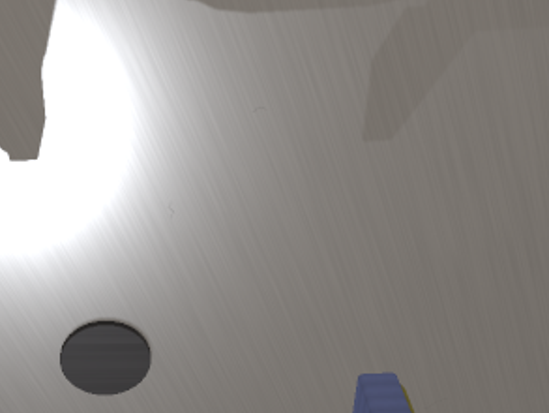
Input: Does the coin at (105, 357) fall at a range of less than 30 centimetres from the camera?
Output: Yes.
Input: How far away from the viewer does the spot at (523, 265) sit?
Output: Roughly 21.3 centimetres from the viewpoint.
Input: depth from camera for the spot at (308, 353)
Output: About 21.5 centimetres.
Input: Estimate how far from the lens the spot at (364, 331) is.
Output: Around 21.5 centimetres.
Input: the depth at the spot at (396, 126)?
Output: The depth is 18.7 centimetres.
